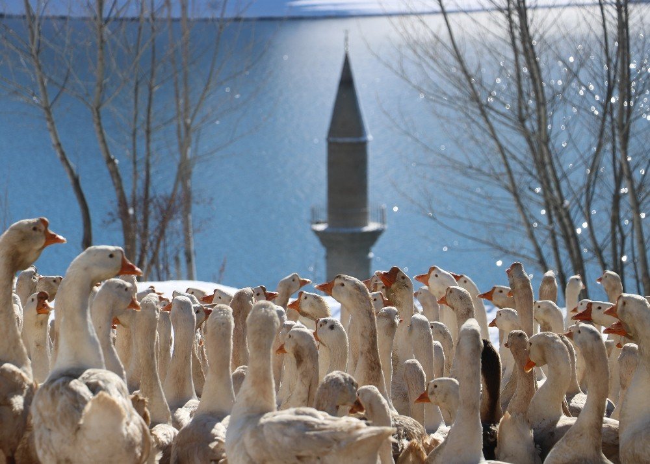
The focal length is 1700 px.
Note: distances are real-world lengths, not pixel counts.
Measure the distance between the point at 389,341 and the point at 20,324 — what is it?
7.92 feet

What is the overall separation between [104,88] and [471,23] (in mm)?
25551

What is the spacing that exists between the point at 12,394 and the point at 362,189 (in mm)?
33070

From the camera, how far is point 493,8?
1825cm

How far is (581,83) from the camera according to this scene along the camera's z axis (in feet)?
58.6

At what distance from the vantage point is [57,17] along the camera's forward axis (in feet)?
77.0

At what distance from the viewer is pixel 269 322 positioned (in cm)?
795

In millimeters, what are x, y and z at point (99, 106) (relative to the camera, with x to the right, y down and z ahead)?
(-2842, -1591, 21391)

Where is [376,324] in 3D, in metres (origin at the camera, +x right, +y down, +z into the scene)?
(0.34, 0.61, 11.12)

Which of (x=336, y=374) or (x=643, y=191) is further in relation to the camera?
(x=643, y=191)

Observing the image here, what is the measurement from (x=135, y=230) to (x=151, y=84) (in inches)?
105

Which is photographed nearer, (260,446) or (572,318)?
(260,446)

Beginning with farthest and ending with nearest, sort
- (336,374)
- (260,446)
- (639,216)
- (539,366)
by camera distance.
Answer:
(639,216), (539,366), (336,374), (260,446)

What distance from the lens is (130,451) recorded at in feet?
24.8

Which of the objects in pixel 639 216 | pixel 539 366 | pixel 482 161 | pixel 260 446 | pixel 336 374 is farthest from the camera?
pixel 482 161

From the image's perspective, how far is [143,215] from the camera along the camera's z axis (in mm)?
25687

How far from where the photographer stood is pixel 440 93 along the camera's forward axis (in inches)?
835

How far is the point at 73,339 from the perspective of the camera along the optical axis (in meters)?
8.04

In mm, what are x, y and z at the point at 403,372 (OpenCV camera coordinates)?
(528, 944, 11344)

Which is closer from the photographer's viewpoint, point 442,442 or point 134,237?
point 442,442

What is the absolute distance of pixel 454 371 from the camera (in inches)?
445

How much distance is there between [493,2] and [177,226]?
64.8 feet

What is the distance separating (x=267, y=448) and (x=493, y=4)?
1159 centimetres
